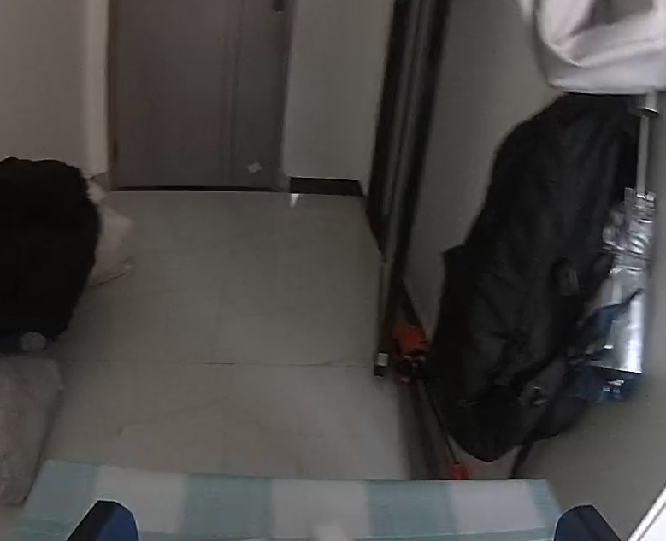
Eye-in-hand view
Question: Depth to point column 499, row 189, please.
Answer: Maybe 63.1 cm.

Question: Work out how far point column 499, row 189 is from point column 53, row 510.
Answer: Approximately 59.0 cm.

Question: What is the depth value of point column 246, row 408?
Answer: The depth is 111.3 cm.

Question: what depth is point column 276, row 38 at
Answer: Somewhere near 224.9 cm.

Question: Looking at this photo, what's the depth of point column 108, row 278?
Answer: I'd estimate 155.8 cm.

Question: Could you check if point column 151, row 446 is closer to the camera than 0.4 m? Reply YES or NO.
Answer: NO

